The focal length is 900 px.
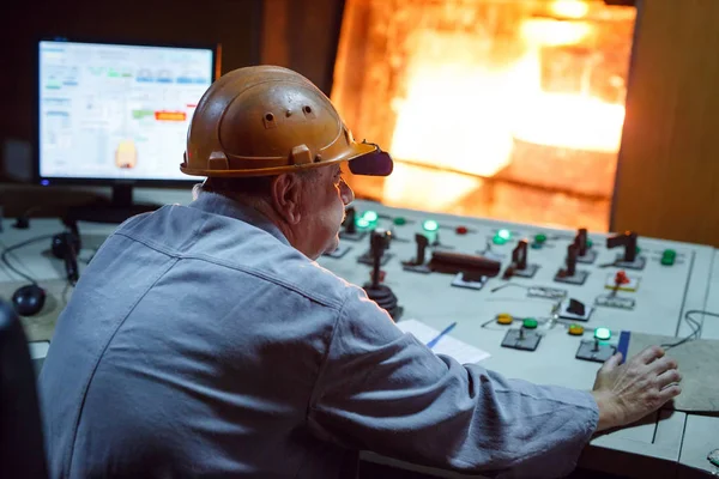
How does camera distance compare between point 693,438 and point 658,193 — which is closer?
point 693,438

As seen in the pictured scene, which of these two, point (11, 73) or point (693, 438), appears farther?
point (11, 73)

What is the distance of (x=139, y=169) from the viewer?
102 inches

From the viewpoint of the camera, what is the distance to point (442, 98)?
3559 mm

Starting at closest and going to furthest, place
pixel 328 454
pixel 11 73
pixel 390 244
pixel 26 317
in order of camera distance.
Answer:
pixel 328 454, pixel 26 317, pixel 390 244, pixel 11 73

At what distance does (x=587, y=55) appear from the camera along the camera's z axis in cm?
325

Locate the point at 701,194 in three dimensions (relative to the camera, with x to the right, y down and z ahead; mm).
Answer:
(1151, -151, 3018)

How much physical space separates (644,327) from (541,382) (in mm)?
417

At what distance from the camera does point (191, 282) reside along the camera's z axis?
1.25 meters

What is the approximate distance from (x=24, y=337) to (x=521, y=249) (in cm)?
167

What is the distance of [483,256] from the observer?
2.38 m

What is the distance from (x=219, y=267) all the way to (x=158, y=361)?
155mm

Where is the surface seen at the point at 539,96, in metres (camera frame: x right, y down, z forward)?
(0.68, -0.54, 3.36)

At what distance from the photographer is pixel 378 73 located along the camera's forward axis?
12.0 ft

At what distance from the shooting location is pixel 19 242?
2.48 m

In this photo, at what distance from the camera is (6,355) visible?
0.87 metres

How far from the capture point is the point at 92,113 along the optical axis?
2.53 m

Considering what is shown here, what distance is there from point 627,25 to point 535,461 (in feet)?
7.16

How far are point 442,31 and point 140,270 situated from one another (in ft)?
8.09

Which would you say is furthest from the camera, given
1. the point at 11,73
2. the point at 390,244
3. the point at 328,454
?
the point at 11,73

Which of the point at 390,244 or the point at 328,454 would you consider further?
the point at 390,244

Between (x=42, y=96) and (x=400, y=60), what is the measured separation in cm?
156

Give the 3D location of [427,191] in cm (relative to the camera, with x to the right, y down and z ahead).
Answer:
(28, -20, 364)
